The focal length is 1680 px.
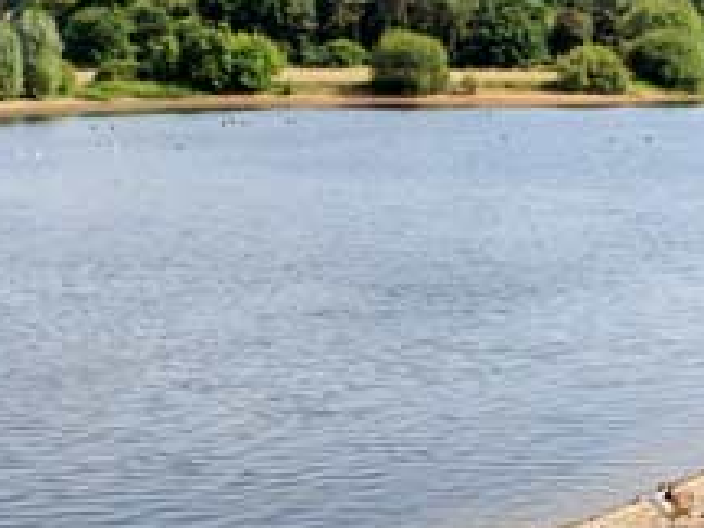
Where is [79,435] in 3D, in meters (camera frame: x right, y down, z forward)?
(-4.13, 2.60, 26.04)

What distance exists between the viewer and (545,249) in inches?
1873

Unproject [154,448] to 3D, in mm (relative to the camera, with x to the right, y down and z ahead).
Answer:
(-2890, 2707, 25098)

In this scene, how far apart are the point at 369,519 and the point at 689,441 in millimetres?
5972

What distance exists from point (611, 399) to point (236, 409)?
6.17 metres

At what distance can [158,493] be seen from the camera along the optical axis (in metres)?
22.6

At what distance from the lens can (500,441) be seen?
2495 centimetres

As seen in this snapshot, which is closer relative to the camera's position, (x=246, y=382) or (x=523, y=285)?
(x=246, y=382)

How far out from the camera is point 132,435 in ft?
85.3

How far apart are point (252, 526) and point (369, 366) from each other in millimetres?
10160

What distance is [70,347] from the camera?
3364cm

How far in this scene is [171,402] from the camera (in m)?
28.2

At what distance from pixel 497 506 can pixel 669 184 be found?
48552 mm

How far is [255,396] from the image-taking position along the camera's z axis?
93.8 feet

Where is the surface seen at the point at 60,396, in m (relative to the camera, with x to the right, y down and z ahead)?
(-4.94, 2.23, 29.01)

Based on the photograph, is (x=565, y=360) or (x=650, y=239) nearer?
(x=565, y=360)

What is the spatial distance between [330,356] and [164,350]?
11.3 feet

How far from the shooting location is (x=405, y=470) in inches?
920

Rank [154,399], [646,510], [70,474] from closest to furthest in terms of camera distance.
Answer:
[646,510], [70,474], [154,399]

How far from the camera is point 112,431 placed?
26.2 meters

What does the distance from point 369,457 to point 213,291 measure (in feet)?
55.8

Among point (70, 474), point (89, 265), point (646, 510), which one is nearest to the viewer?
point (646, 510)

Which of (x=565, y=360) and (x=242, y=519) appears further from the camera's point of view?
(x=565, y=360)
